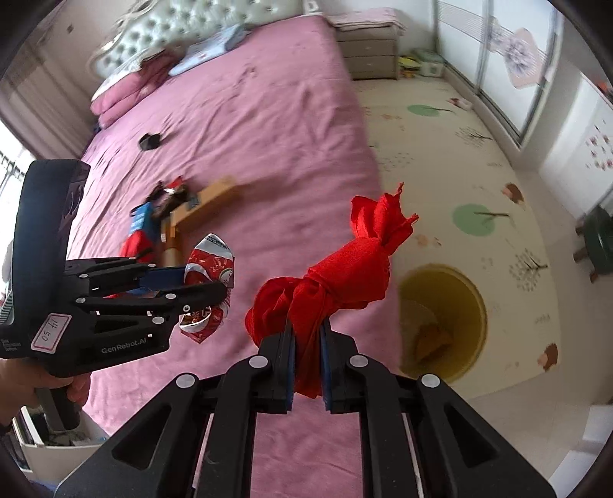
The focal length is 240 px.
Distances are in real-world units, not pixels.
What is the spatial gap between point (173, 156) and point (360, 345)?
0.593 meters

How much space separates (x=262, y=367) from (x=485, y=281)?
0.911 m

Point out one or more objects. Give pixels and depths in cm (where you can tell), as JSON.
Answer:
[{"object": "patterned cream floor", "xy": [479, 160], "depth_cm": 85.5}, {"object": "yellow bin", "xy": [474, 306], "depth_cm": 45.7}, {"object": "tufted headboard", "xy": [165, 34]}, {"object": "knotted red cloth", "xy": [345, 276], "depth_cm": 12.4}]

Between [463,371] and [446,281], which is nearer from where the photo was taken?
[463,371]

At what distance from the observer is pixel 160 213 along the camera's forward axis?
1.207 feet

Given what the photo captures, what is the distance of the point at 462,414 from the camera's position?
0.045 m

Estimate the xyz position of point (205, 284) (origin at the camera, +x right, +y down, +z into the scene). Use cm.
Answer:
(-7.0, 1.9, 15.7)

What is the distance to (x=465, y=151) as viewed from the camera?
89.1 cm

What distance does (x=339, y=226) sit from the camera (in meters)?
0.317

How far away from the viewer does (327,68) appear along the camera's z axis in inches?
20.08

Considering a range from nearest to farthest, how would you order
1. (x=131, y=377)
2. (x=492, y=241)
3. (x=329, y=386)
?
(x=329, y=386) → (x=131, y=377) → (x=492, y=241)

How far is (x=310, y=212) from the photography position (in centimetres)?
33.4

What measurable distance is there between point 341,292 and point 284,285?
31mm

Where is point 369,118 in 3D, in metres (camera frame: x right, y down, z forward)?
(0.353, -0.762, 1.092)

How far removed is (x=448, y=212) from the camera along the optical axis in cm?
80.6

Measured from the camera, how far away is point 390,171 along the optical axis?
3.056 ft

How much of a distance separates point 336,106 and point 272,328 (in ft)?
1.571

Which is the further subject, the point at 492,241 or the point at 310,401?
the point at 492,241
